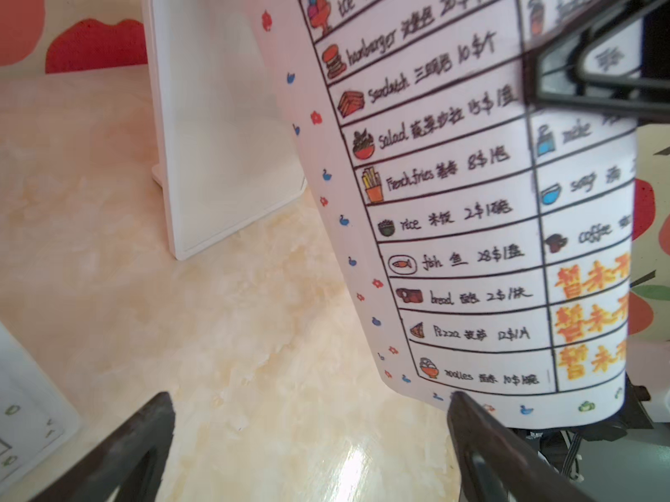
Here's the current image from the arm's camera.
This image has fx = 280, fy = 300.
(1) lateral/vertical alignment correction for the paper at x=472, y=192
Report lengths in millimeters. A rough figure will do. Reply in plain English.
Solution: You'd go 69 mm to the right and 53 mm up.
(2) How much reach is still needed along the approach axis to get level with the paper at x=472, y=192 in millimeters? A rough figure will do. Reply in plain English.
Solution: About 56 mm.
